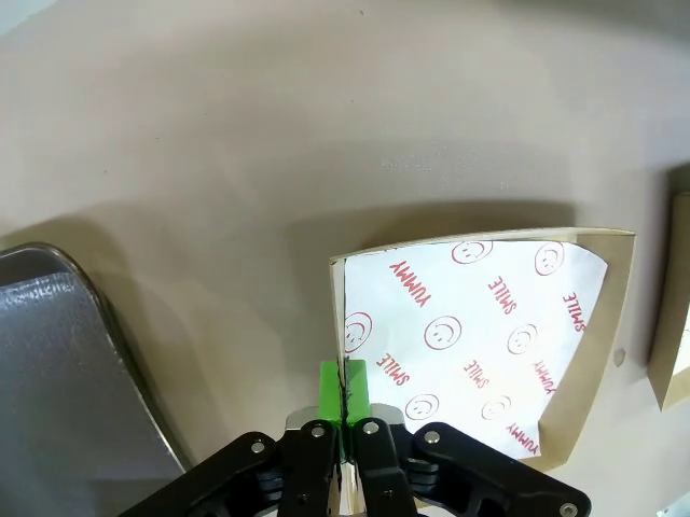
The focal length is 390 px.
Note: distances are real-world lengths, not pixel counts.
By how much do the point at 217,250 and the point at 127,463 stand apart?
154mm

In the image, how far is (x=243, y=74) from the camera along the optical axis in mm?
131

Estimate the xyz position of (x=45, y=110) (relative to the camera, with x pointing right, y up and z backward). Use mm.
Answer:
(-132, 68, -126)

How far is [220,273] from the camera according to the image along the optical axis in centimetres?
15.7

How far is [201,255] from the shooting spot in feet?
0.505

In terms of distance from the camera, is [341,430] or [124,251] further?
[124,251]

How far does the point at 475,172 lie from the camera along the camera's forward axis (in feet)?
0.491

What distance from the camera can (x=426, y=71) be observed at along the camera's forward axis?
0.135m

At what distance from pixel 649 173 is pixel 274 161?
0.184 meters

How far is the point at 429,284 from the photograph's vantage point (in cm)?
14.7

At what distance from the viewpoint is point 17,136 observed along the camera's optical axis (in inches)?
5.04

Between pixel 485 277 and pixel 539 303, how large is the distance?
1.27 inches

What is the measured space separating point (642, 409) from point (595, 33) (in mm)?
253

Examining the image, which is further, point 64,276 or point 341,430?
point 64,276

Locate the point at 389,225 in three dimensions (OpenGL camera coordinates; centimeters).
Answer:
(1.8, 1.5, -15.5)

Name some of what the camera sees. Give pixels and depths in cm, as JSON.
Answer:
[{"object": "empty paper-lined box", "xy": [479, 335], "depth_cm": 16.0}]

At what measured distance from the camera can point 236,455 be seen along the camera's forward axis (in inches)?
3.52
